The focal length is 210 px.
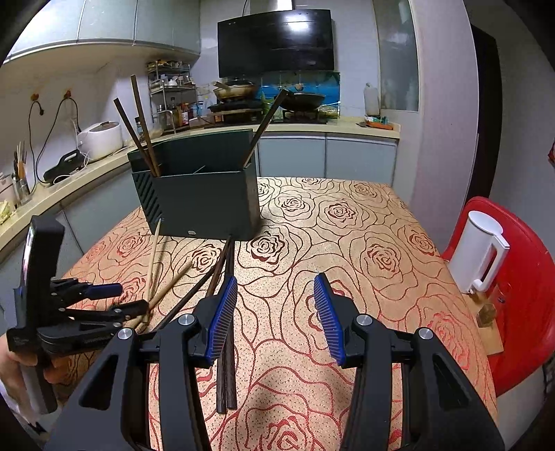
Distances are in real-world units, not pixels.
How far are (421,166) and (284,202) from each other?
26.24 inches

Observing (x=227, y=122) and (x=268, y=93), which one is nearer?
(x=227, y=122)

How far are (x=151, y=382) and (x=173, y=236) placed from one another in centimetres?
26.4

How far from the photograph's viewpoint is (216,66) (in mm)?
1335

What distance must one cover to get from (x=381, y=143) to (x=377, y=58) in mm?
841

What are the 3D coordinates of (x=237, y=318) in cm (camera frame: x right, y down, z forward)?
(-4.1, 9.8, 21.3)

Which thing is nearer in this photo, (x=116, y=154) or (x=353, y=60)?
(x=116, y=154)

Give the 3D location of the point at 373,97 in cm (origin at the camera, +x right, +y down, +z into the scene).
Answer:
(67.6, -90.5, 116.8)

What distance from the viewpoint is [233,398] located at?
0.133m

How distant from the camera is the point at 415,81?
59.6cm

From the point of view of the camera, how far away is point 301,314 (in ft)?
0.701

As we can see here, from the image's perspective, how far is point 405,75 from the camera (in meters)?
0.689

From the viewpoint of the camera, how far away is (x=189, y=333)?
0.070 meters

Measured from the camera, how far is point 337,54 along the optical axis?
112.0 centimetres

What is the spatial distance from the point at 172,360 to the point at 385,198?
50.4 cm

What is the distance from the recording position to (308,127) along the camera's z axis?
0.997 m

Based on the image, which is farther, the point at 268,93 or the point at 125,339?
the point at 268,93
